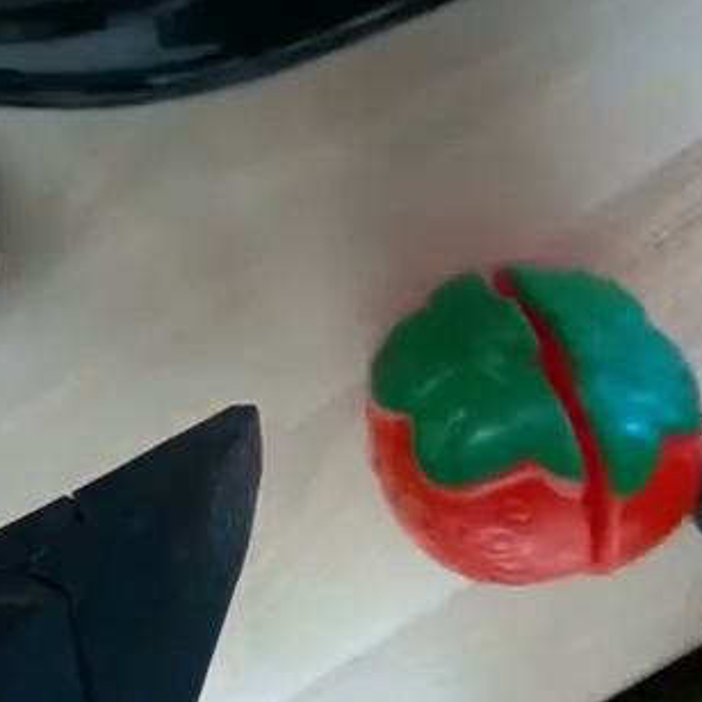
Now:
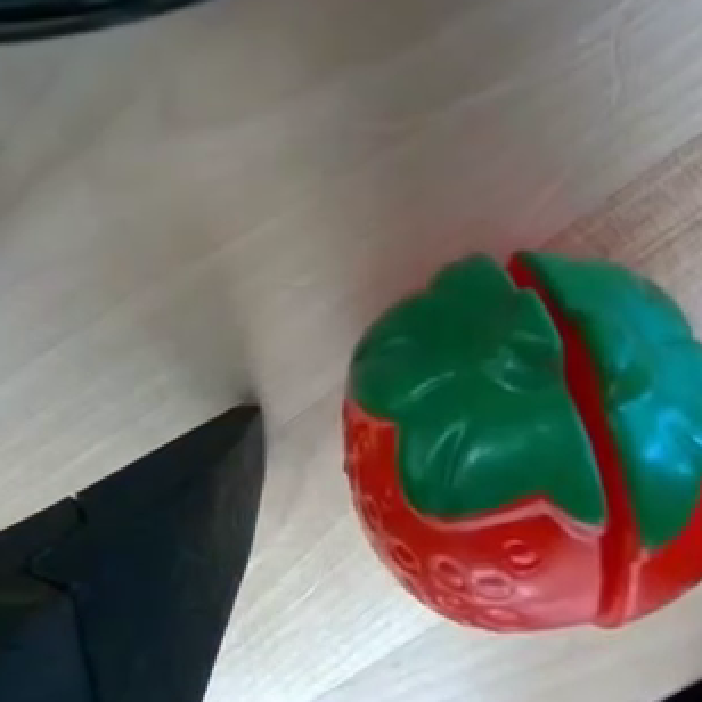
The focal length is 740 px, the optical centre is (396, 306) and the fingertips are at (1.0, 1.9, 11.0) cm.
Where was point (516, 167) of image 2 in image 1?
[509, 197]
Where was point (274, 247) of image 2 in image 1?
[297, 272]
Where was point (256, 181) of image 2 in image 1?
[282, 216]
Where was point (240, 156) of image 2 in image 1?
[269, 196]
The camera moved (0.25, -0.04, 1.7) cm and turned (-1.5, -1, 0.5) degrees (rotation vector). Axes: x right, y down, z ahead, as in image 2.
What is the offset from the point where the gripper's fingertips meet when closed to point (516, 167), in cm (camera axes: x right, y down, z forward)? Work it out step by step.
Same point in image 1: (509, 197)
Lens distortion: small
With the camera's turn undone = (509, 197) rotated by (1.5, 1, -0.5) degrees = (522, 176)
Parallax in y = 176 - 167 = 9 px, too small to triangulate
Depth: about 9.9 cm
Right of the camera = (x - centre x) * depth / focal length = (516 - 396) * 9.9 / 740 = 1.6 cm
Down from the camera = (y - centre y) * depth / focal length = (167 - 306) * 9.9 / 740 = -1.9 cm
From the fingertips = (right, down, depth) - fingertips = (1.6, -1.9, 9.9) - (1.0, 1.9, 11.0) = (0.6, -3.8, -1.1) cm
Would closing now pinch that exact spot? no
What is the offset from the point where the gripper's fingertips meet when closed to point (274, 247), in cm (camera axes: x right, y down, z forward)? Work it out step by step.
Same point in image 1: (297, 272)
Lens distortion: small
With the camera's turn undone = (297, 272) rotated by (1.5, 1, -0.5) degrees = (310, 253)
Parallax in x = 310 - 274 = 36 px
Pixels from centre = 310 - 396 = -86 px
Depth = (focal length * move right - pixels from centre * move ahead) / parallax = (740 * 0.25 - (-86) * 1.7) / 36 = (185 - (-146.2)) / 36 = 331.2 / 36 = 9.2 cm
Right of the camera = (x - centre x) * depth / focal length = (274 - 396) * 9.2 / 740 = -1.5 cm
Down from the camera = (y - centre y) * depth / focal length = (247 - 306) * 9.2 / 740 = -0.7 cm
From the fingertips = (right, down, depth) - fingertips = (-1.5, -0.7, 9.2) - (1.0, 1.9, 11.0) = (-2.5, -2.6, -1.8) cm
Would closing now pinch that exact spot? no
